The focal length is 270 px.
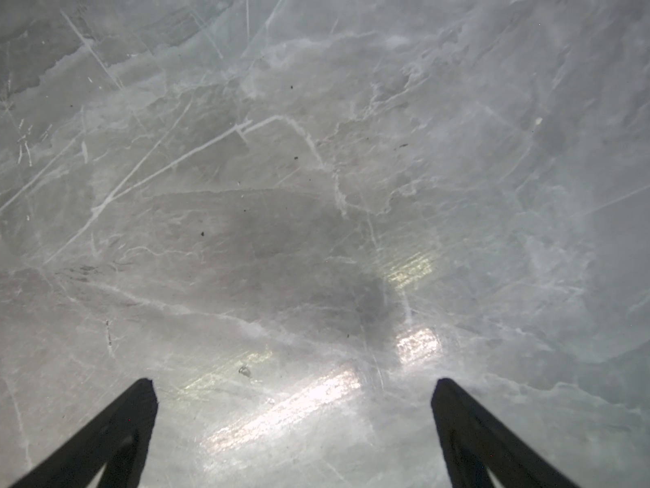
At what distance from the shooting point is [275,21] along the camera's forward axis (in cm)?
13.3

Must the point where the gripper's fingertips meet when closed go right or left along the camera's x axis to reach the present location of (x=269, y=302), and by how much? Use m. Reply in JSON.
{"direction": "left", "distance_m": 0.019}

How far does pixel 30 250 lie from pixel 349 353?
0.609 feet

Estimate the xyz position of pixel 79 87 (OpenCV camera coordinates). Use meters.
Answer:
(-0.134, -0.080, 0.133)

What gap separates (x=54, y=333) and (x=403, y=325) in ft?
0.634

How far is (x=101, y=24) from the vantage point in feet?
0.429

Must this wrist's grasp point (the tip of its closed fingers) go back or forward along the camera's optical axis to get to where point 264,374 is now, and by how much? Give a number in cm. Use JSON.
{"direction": "forward", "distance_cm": 5.0}

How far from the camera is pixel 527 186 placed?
5.56 inches

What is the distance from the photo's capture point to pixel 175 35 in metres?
0.132

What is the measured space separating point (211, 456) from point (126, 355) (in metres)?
0.070

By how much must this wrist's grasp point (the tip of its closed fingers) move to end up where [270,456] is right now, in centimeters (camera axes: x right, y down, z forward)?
(-1.9, 6.0, 5.4)

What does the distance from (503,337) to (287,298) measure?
10.8cm

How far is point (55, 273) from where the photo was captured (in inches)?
5.48

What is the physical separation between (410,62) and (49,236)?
21.1cm

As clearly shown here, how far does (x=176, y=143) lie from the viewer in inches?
5.35

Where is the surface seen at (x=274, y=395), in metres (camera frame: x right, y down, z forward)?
(-0.028, 0.076, 0.146)

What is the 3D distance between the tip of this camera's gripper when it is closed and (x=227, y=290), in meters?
0.067

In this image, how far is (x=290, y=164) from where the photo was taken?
0.138 meters

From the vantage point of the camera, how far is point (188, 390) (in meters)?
0.145

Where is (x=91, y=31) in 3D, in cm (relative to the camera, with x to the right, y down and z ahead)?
(-12.6, -10.7, 13.1)

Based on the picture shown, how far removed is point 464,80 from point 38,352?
0.875 ft

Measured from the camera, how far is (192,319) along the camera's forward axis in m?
0.143
